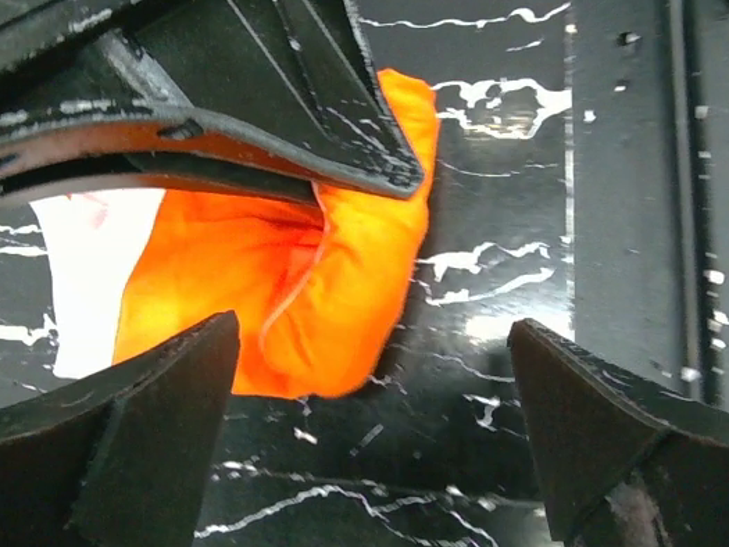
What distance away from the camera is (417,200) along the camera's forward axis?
158mm

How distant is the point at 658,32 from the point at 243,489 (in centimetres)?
23.3

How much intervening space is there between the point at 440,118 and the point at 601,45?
72mm

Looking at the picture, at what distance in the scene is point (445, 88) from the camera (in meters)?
0.20

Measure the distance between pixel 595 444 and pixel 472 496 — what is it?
97 millimetres

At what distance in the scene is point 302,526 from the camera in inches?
7.43

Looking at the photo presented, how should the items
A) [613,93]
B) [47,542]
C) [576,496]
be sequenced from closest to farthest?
[47,542], [576,496], [613,93]

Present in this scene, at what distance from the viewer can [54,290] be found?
0.754ft

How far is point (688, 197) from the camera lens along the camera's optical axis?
19.1cm

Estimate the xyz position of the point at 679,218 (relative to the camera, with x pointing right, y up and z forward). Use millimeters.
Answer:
(114, 20, 191)

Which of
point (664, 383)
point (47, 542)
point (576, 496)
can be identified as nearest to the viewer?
point (47, 542)

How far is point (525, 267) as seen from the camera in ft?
0.61

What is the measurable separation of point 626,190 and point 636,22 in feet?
0.23

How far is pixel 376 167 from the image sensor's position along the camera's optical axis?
0.15m

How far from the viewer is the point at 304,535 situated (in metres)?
0.19

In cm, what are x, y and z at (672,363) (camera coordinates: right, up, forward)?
(10.5, -3.1, 18.1)

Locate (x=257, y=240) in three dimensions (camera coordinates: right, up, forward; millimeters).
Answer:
(-35, 11, 180)

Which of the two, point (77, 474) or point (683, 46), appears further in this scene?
point (683, 46)

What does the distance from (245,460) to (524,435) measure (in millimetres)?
99

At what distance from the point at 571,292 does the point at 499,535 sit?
82 millimetres

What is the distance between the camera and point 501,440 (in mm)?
178

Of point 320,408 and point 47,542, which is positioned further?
point 320,408

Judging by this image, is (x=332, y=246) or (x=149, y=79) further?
(x=332, y=246)
